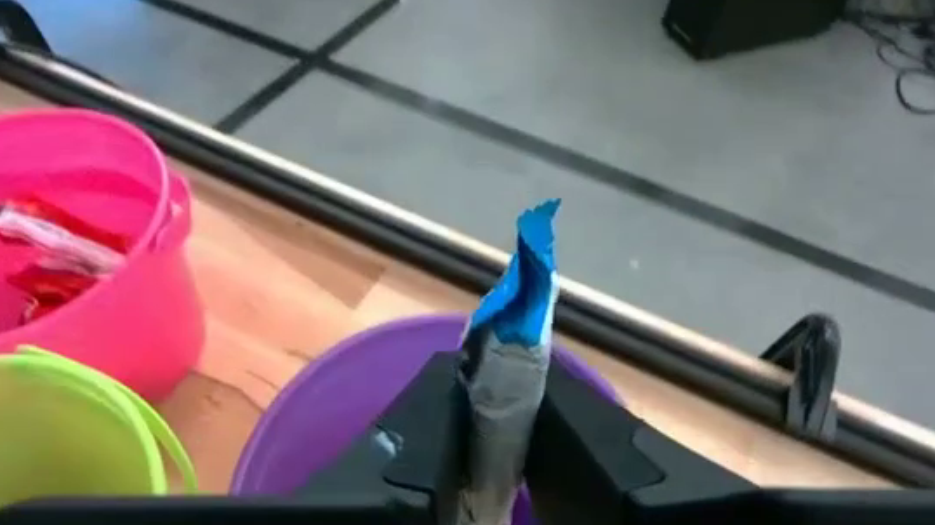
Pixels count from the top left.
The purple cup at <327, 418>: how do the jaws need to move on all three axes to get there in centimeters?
Left by 5.8 cm, down by 7.5 cm and forward by 10.1 cm
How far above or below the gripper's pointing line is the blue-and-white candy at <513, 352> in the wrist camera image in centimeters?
Up by 1.9 cm
